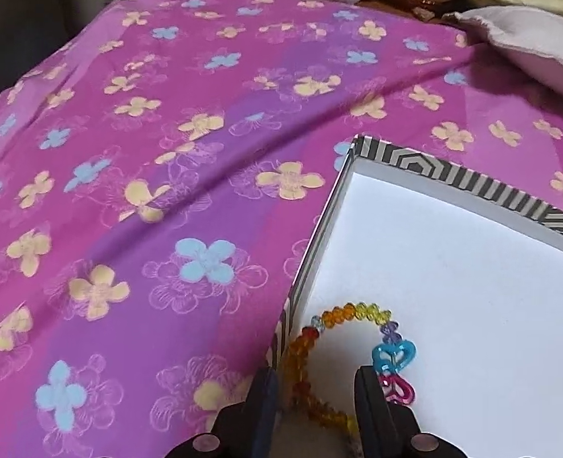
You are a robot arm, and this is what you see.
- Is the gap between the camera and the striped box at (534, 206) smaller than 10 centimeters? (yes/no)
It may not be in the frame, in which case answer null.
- no
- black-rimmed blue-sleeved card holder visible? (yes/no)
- no
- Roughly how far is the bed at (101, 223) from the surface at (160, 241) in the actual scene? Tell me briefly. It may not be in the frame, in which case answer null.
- Just about 4.7 centimeters.
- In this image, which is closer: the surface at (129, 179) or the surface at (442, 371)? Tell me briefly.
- Should be the surface at (442, 371).
